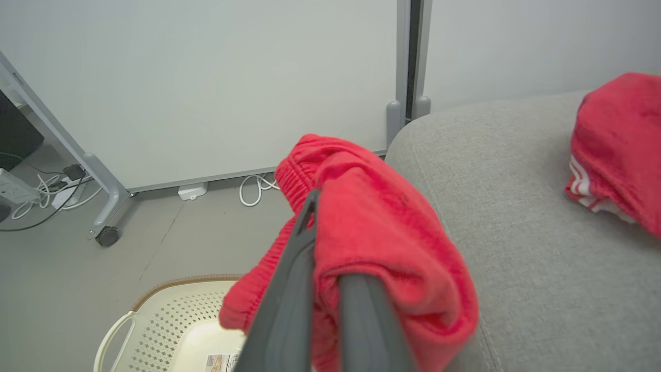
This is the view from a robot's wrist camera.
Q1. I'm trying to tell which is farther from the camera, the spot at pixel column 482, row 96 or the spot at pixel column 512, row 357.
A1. the spot at pixel column 482, row 96

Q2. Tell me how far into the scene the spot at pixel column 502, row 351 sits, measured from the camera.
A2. 174 millimetres

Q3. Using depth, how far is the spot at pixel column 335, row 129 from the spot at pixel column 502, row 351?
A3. 642 millimetres

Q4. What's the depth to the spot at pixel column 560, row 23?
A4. 558 millimetres

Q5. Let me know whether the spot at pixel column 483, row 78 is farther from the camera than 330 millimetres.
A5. yes

